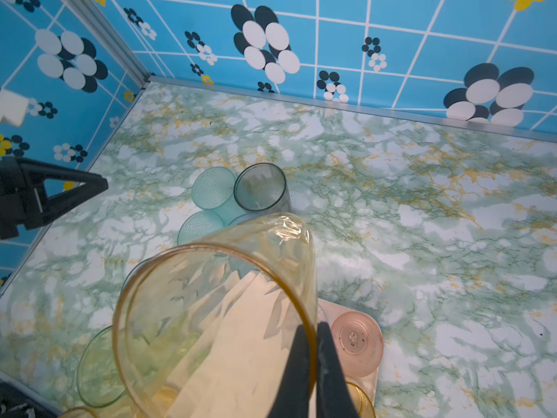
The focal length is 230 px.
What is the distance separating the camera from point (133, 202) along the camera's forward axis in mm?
609

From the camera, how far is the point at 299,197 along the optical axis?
50.0 centimetres

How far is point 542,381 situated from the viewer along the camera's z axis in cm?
29.5

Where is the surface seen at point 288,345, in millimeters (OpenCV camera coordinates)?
(6, 69, 128)

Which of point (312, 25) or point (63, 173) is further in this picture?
point (312, 25)

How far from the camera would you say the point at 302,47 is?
1.685ft

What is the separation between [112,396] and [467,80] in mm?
746

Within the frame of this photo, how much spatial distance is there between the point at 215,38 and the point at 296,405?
0.709 meters

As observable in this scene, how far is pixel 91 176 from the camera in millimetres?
348

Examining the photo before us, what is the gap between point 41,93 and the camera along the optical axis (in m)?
0.627

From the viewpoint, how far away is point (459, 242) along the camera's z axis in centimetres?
38.6

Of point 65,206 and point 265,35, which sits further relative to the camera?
point 265,35

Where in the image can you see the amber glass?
(215, 307)

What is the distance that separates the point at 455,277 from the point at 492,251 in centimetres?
8.1

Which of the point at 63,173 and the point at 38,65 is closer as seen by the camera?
the point at 63,173

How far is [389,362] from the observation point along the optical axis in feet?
1.168

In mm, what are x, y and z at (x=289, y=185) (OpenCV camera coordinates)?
(29, -50, 518)

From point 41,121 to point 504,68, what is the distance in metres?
1.017
